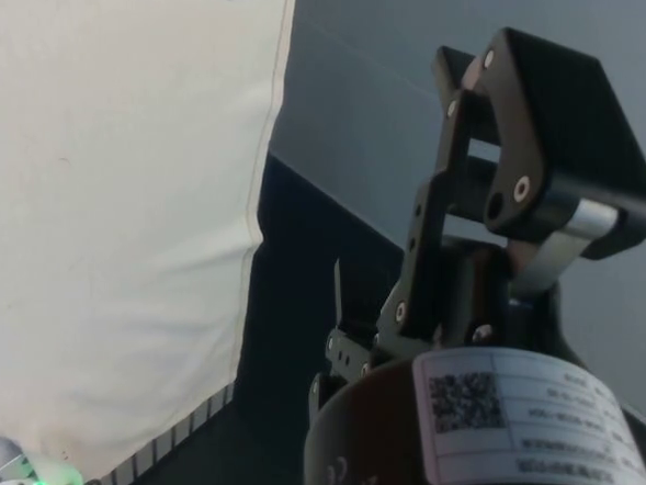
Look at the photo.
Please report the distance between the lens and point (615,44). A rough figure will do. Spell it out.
One hundred nine centimetres.

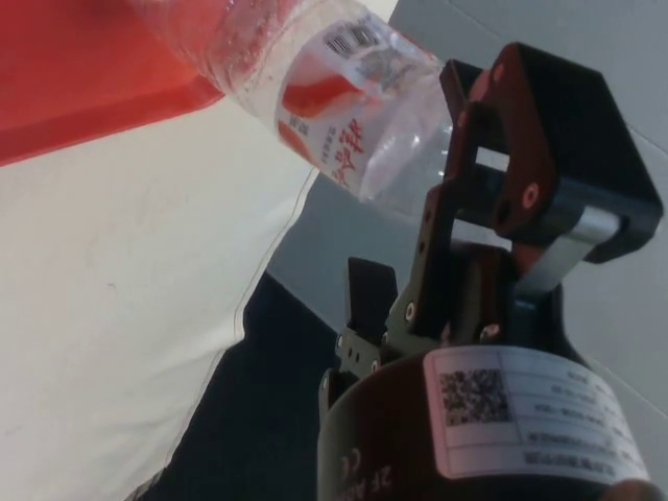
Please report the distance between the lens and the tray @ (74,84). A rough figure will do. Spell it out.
Thirty-two centimetres.

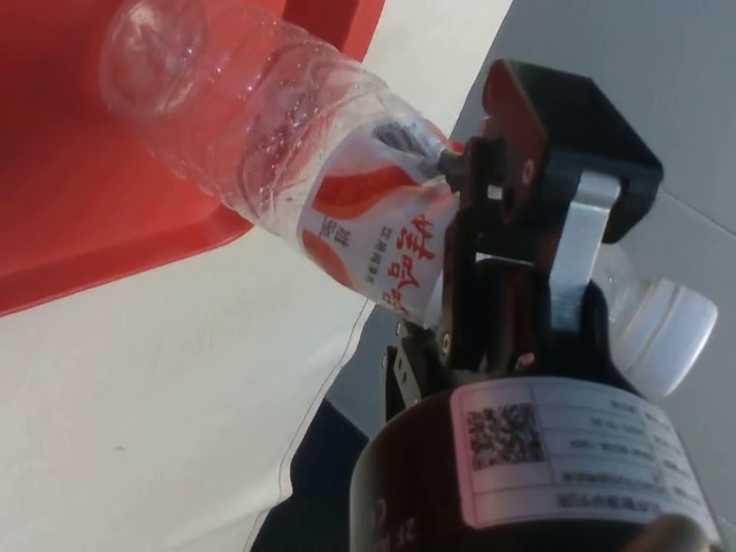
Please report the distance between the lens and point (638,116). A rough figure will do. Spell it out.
One hundred three centimetres.

